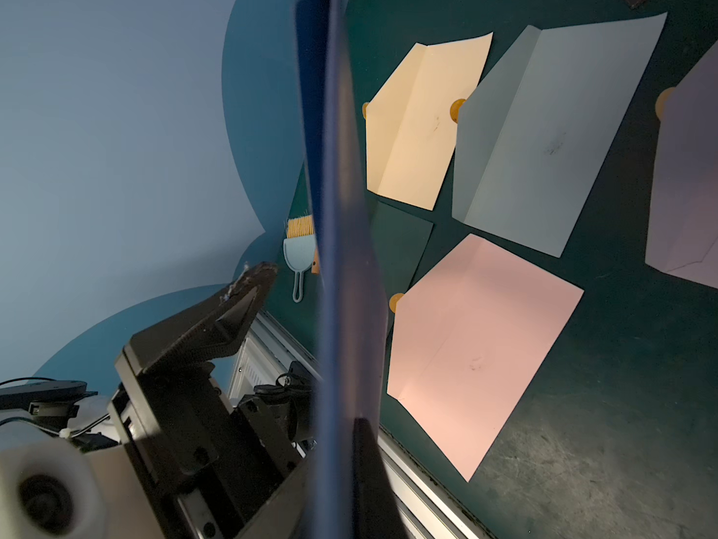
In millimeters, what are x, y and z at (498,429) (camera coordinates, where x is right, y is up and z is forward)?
(142, -152, 354)

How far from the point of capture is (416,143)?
47.9cm

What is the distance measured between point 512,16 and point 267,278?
1.441 feet

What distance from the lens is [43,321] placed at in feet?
1.75

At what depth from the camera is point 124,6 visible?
0.48 m

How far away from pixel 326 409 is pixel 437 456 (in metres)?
0.38

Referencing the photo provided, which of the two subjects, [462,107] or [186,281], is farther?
[186,281]

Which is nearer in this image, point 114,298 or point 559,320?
point 559,320

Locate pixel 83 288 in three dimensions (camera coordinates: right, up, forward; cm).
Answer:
(-48.9, -3.0, 55.4)

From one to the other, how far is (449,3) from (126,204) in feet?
2.00

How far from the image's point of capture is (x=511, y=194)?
0.38 metres

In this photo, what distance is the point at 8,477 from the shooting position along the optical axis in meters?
0.08

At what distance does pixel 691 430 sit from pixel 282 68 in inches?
28.99

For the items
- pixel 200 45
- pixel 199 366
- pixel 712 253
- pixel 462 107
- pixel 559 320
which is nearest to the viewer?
pixel 199 366

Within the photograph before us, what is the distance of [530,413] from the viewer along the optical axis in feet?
1.10

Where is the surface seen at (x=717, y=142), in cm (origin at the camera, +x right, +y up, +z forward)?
(27.8, 9.2, 26.7)

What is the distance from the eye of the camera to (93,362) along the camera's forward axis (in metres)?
0.60

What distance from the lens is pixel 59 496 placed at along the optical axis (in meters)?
0.09

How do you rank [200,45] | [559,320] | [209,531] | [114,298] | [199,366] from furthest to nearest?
[114,298] > [200,45] > [559,320] > [199,366] > [209,531]

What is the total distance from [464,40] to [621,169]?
0.27 m

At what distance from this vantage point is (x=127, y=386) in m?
0.15

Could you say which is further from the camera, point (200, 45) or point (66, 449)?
point (200, 45)

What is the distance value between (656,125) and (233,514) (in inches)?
16.21
